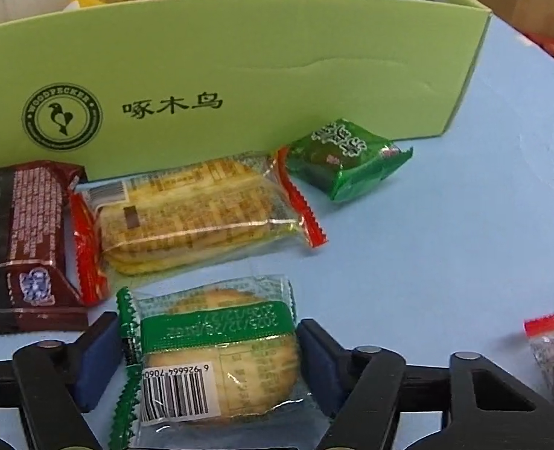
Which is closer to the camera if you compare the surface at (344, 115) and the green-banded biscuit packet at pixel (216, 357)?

The green-banded biscuit packet at pixel (216, 357) is closer to the camera.

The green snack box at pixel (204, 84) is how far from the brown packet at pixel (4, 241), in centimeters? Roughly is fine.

roughly 11cm

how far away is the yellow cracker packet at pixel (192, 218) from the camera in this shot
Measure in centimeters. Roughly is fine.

Maybe 18cm.

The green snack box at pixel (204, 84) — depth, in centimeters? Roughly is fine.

Approximately 19cm.

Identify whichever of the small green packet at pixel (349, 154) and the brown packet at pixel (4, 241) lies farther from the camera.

The farther one is the small green packet.

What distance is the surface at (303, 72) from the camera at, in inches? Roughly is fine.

Roughly 8in.

